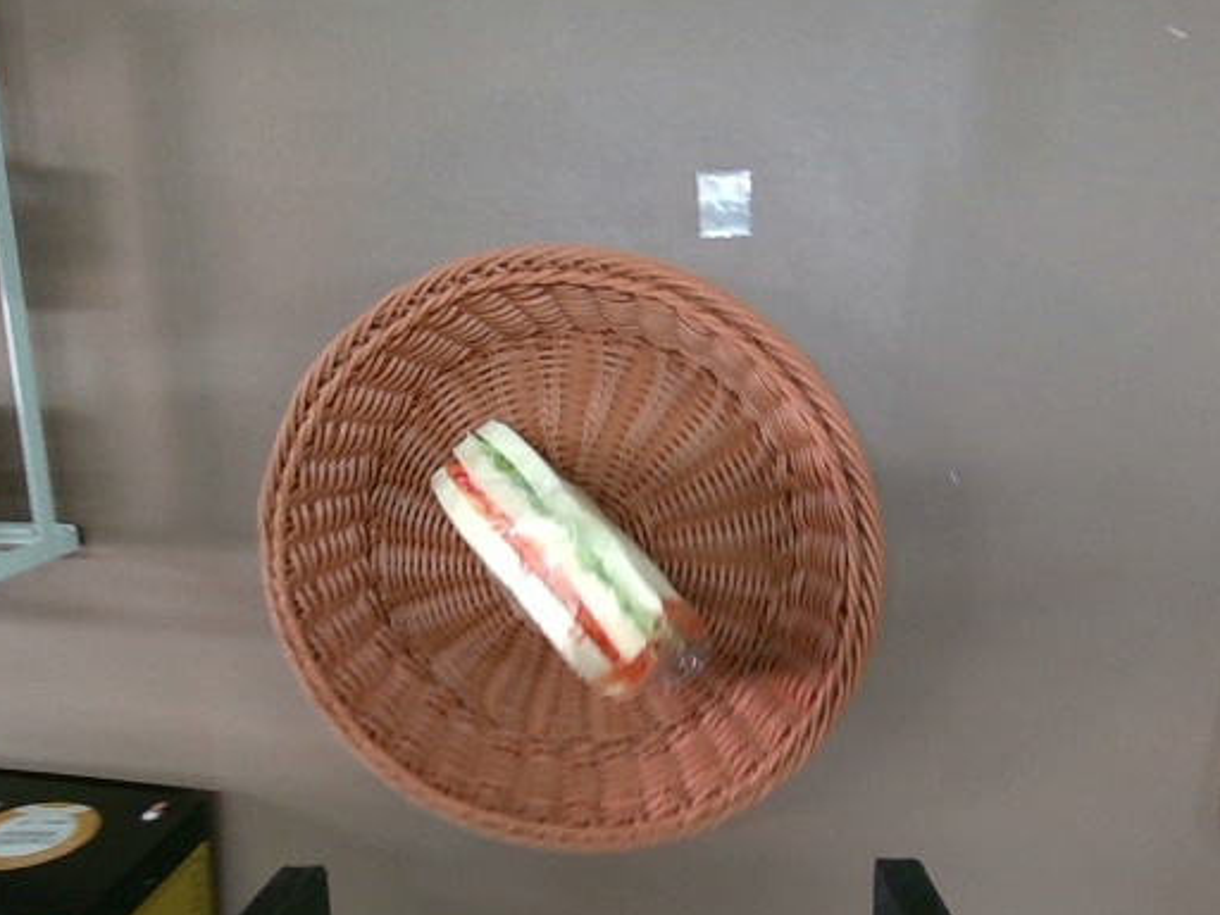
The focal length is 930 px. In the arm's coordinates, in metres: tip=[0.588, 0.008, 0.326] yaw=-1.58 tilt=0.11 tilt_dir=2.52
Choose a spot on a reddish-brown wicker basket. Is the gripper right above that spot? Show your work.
Reddish-brown wicker basket: at (661, 394)
Where the gripper would land: (676, 485)
Gap right in the picture ≈ -0.007 m
Gap up in the picture ≈ 0.045 m
Picture right, in the arm's axes = (cos(yaw), sin(yaw)) = (cos(-1.58), sin(-1.58)) = (-0.009, -1.000)
Picture up, in the arm's axes = (-sin(yaw), cos(yaw)) = (1.000, -0.009)
Move = gap right × picture right + gap up × picture up = -0.007 × (-0.009, -1.000) + 0.045 × (1.000, -0.009) = (0.045, 0.007) m
New position = tip + move = (0.588, 0.008) + (0.045, 0.007) = (0.633, 0.015) m
Distance to move = √(0.045² + 0.007²) = 0.046 m
Lined up (within 0.02 m)? 0.046 ≥ 0.02, so no
